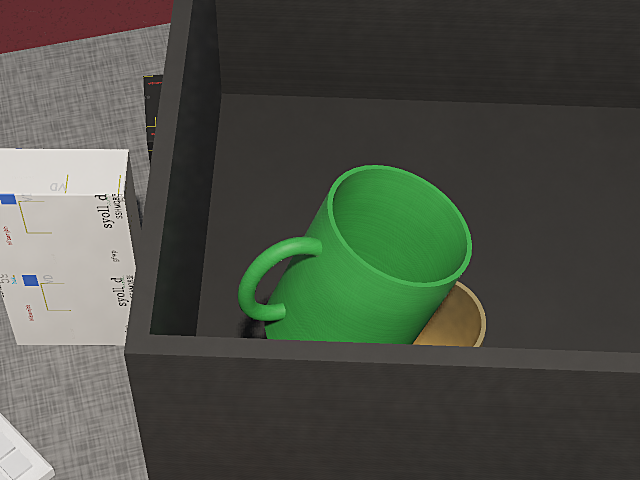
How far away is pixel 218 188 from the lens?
110.1 cm

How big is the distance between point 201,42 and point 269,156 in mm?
162

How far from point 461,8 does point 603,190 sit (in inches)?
7.24

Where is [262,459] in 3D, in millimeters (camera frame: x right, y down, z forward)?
(-35, 134, 851)

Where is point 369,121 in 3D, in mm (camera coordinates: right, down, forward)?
(41, -97, 1144)

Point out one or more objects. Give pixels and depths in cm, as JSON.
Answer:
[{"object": "mug", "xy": [349, 288], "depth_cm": 78.5}]

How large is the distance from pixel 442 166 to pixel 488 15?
12.6 cm

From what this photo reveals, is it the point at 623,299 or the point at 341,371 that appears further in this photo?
the point at 623,299

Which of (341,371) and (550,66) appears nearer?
(341,371)

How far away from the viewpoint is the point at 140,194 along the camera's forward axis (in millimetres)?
1100

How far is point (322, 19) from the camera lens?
3.565 feet

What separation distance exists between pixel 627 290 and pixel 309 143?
0.916ft

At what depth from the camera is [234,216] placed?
1085 millimetres

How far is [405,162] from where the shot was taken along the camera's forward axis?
1.119m

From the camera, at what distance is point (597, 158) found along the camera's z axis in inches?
44.22

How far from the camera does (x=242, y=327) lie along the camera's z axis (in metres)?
1.024

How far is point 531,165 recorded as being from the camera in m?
1.118

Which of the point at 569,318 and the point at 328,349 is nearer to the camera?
the point at 328,349
